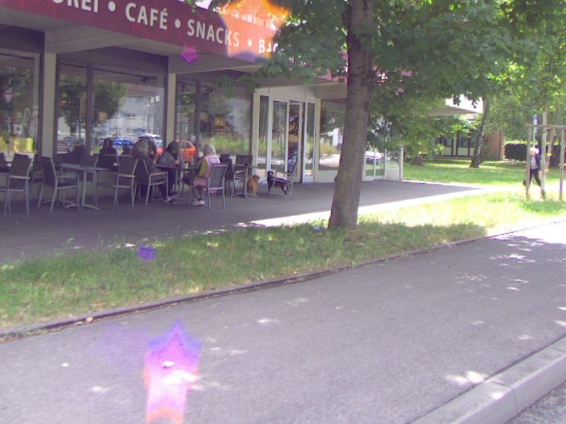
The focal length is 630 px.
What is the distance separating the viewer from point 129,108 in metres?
21.6

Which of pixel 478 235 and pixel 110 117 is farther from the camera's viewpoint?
pixel 110 117

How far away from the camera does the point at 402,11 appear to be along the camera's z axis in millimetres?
10275

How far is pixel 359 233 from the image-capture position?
9.07 meters

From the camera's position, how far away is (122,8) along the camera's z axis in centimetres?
931

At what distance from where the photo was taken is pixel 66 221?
9.51 meters

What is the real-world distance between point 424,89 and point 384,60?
2.14ft

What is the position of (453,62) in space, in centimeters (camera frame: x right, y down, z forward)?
(182, -158, 727)

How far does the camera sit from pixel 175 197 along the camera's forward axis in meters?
13.2

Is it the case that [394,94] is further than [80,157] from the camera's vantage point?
No

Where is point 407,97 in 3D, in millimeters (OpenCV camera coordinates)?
(1691, -1547, 9208)

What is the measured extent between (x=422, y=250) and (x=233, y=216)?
4.08m

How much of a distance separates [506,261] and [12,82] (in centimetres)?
1491

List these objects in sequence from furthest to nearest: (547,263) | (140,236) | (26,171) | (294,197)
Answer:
(294,197), (26,171), (140,236), (547,263)

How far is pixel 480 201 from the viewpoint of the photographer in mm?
16063

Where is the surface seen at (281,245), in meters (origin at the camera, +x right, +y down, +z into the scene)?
(-0.04, 0.39, 7.90)

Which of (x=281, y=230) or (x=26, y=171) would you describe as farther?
(x=26, y=171)

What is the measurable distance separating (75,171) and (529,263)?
326 inches

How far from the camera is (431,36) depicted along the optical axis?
7.39 meters

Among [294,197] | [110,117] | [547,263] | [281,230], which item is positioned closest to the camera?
[547,263]

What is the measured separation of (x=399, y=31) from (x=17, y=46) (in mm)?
6783

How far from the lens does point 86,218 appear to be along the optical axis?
9.99 m

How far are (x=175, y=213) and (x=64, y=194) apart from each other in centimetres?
260
